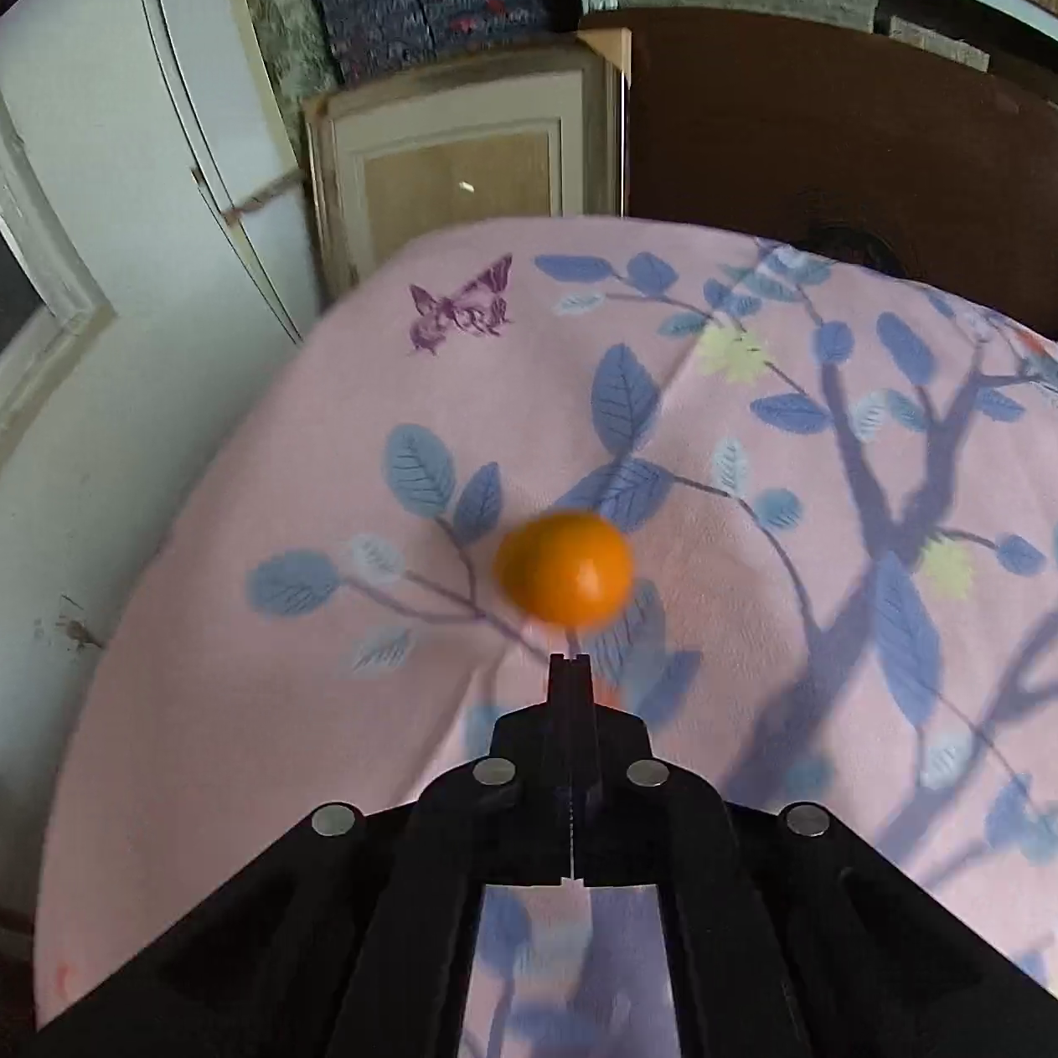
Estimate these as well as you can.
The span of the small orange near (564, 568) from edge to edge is 0.039 m.
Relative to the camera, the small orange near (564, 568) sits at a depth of 0.133 m.
